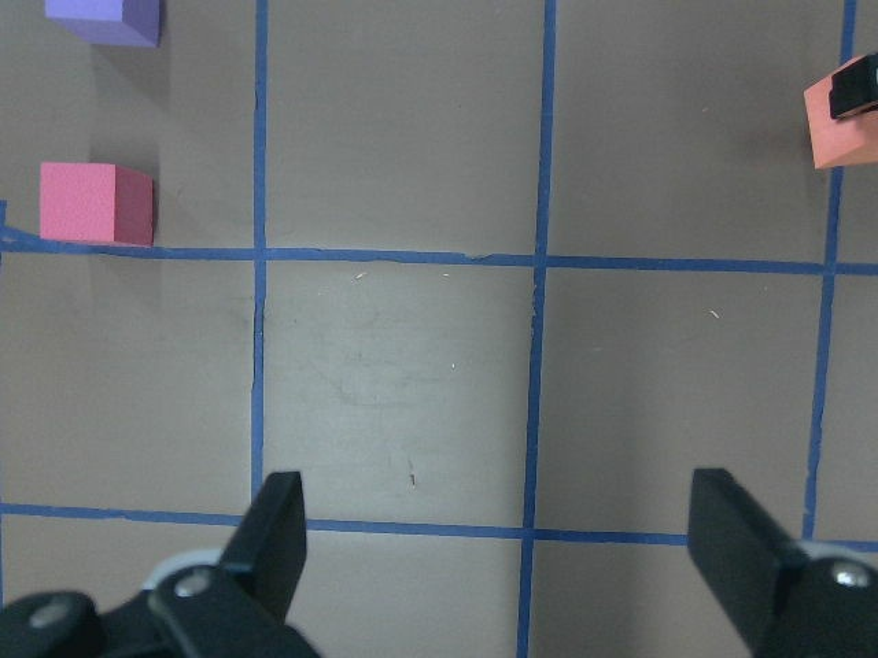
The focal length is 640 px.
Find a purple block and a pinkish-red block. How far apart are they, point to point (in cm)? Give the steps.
Purple block: pixel (99, 21), depth ~ 48.5 cm
Pinkish-red block: pixel (96, 204), depth ~ 49.1 cm
Offset across the image ~ 13.9 cm
Depth offset = 49.1 - 48.5 = 0.6 cm
Total distance = sqrt(offset across the image**2 + depth offset**2) = sqrt(13.9**2 + 0.6**2) = 13.9 cm
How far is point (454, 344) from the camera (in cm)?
54.9
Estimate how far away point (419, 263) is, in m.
0.544
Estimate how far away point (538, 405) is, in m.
0.550
